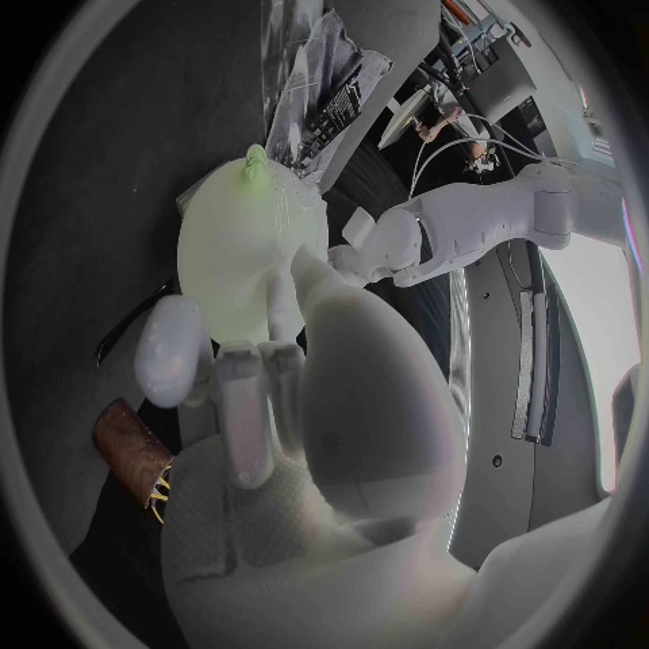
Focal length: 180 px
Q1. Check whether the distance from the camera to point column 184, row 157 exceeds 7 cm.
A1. Yes

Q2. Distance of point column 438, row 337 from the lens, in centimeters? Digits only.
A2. 126.7

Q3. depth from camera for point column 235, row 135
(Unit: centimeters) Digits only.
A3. 13.2

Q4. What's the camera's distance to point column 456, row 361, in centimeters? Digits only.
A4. 116.7

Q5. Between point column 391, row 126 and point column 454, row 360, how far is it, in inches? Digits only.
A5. 56.6

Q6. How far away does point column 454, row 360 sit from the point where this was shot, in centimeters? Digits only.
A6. 118.0

